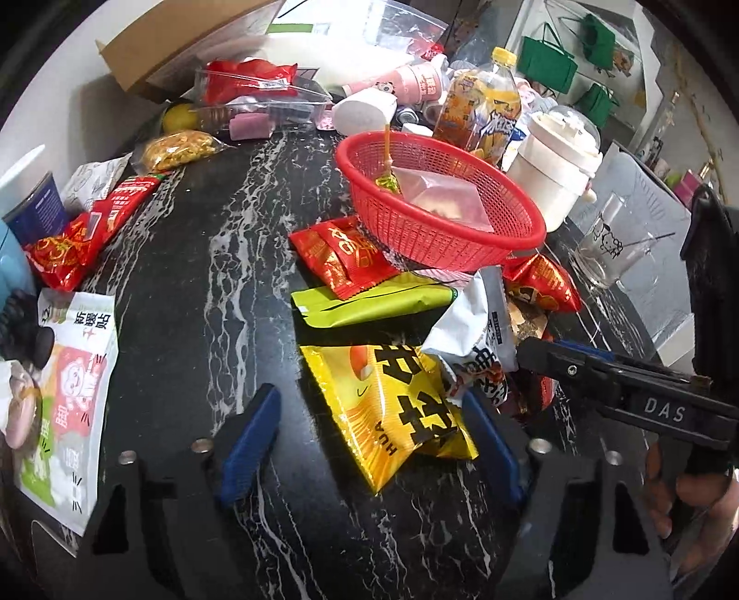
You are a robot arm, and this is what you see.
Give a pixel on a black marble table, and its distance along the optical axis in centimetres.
[185, 277], 16.1 centimeters
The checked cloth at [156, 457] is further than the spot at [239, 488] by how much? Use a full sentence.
I can't find the checked cloth in this picture.
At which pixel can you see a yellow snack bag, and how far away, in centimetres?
[392, 411], 10.7 centimeters
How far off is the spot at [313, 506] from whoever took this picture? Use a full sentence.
Judging by eye, the spot at [313, 506] is 10.6 centimeters from the camera.
